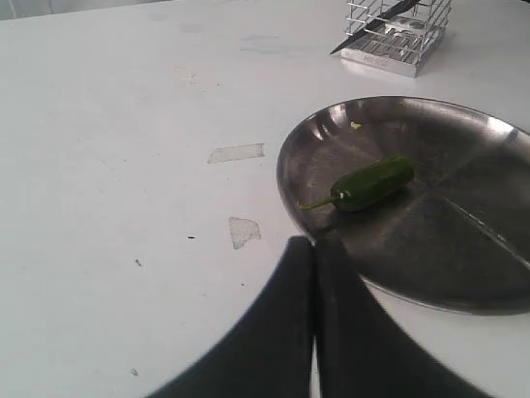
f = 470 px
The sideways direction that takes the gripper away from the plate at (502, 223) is left.
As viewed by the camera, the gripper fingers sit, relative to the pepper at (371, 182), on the left.
